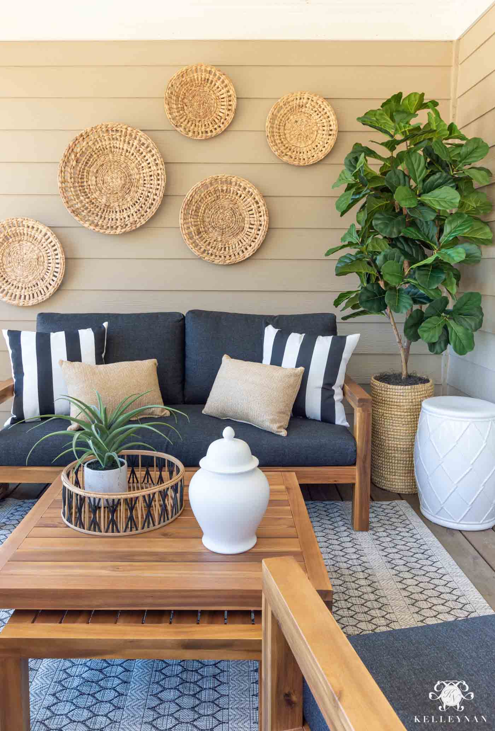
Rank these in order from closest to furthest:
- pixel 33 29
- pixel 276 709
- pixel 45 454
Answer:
pixel 276 709 < pixel 45 454 < pixel 33 29

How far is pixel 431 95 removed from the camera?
3297 millimetres

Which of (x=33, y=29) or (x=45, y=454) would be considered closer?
(x=45, y=454)

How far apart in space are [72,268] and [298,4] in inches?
76.5

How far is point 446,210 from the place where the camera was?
2621mm

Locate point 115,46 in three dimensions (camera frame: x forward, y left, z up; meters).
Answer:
(3.22, 0.74, 1.79)

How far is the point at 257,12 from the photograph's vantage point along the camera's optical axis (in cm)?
318

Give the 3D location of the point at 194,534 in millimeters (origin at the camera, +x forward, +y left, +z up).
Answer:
(1702, 158, -500)

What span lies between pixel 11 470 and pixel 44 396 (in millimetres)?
384

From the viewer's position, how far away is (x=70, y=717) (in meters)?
1.53

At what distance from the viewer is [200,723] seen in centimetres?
151

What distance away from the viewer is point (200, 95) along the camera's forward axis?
10.5ft

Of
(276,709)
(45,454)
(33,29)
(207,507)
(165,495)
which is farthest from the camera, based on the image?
(33,29)

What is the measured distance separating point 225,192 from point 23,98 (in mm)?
1256

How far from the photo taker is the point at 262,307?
3432mm

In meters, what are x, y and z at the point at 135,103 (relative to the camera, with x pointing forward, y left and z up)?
(3.26, 0.64, 1.49)

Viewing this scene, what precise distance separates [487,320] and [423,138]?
950 millimetres

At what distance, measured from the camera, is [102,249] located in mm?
3367

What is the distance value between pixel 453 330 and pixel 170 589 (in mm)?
1869

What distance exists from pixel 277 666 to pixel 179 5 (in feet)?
10.9

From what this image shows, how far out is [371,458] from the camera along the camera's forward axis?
9.32 feet

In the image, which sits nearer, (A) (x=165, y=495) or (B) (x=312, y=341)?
(A) (x=165, y=495)
